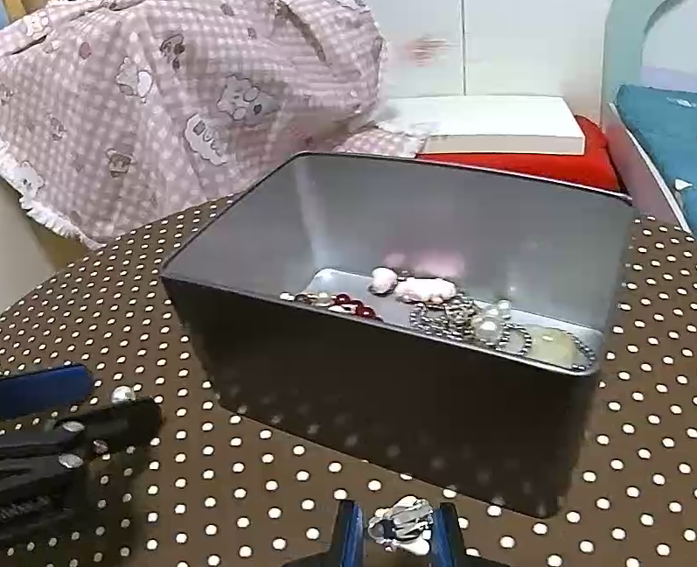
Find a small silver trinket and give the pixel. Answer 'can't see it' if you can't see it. <399, 521>
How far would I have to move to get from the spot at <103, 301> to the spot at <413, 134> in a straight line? 1.013 m.
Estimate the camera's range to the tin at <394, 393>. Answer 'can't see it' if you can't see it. 0.149 m.
